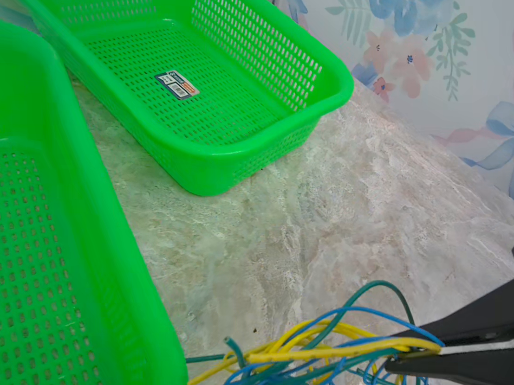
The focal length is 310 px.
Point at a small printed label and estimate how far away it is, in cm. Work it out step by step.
Position in the image: (171, 79)
Opposite edges: (164, 72), (191, 97)
Apparent size = √((191 - 164)² + (97 - 72)²) = 37 px
Actual size ≈ 5.3 cm
Depth = focal length × actual size / apparent size = 310 × 5.3 / 37 = 44.4 cm
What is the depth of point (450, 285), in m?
0.375
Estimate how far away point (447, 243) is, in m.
0.414
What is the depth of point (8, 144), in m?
0.303
